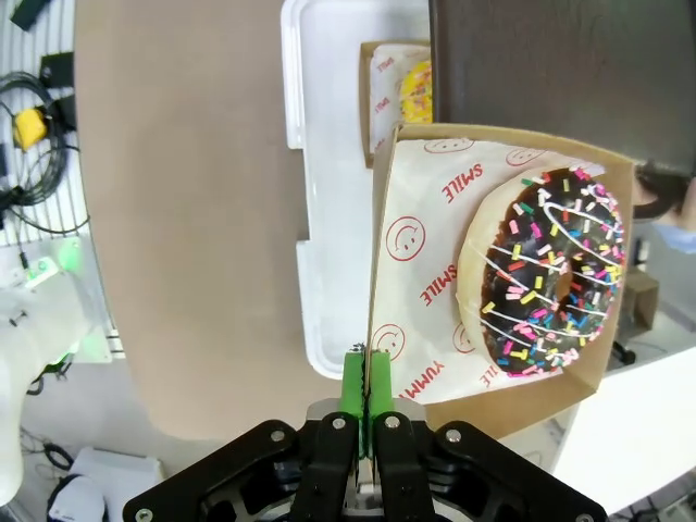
Query: Which one is farther, camera-wise: the spot at (x=44, y=431) or the spot at (x=86, y=331)?
Result: spot at (x=44, y=431)
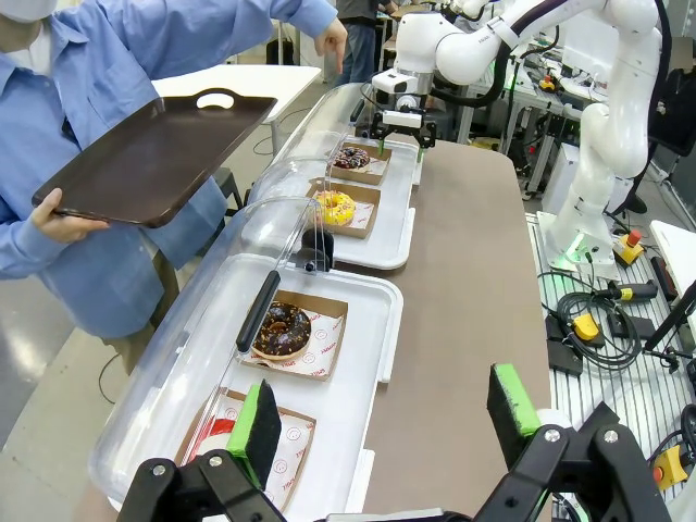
Query: Which one is farther, camera-wise: the spot at (x=336, y=488) or the chocolate donut near (x=284, y=330)?
Result: chocolate donut near (x=284, y=330)
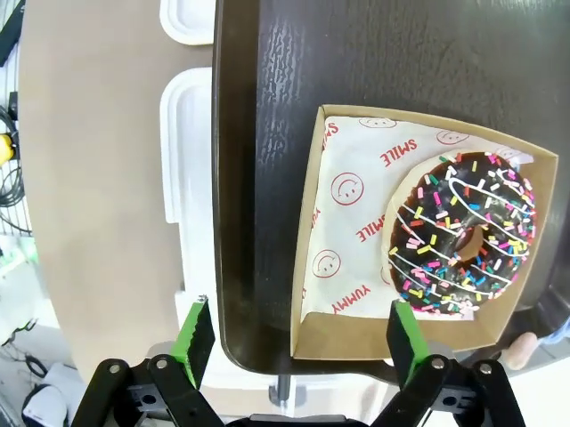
Query: Which one is farther, camera-wise: the spot at (x=234, y=380) or the spot at (x=110, y=190)?
Result: spot at (x=234, y=380)
